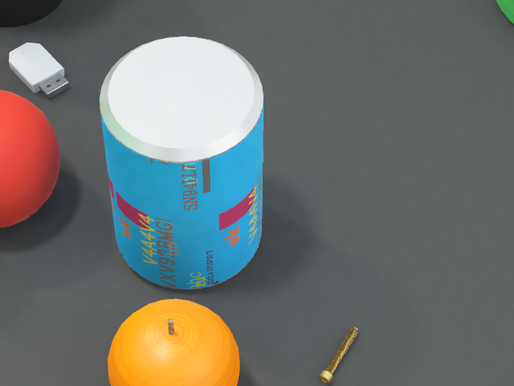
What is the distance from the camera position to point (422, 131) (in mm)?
809

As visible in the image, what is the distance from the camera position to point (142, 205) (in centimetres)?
69.6

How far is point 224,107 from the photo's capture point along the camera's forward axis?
2.215ft

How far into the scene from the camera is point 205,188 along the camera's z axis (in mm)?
680

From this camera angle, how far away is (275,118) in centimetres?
81.4

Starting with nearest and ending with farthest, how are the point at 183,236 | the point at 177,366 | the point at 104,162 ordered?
the point at 177,366
the point at 183,236
the point at 104,162

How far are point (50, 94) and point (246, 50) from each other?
112mm

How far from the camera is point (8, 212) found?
73.7cm

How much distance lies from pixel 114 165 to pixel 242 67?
0.242 feet

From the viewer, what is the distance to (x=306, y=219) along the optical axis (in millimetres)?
774

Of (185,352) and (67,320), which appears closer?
(185,352)

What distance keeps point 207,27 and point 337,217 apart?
0.489 feet

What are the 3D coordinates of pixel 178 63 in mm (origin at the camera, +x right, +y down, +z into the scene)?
(-36, -59, 691)

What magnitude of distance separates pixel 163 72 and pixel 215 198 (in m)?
0.062

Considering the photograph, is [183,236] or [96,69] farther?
[96,69]

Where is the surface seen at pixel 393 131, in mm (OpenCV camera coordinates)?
(73, -33, 809)

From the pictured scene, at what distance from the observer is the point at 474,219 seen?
0.775 metres
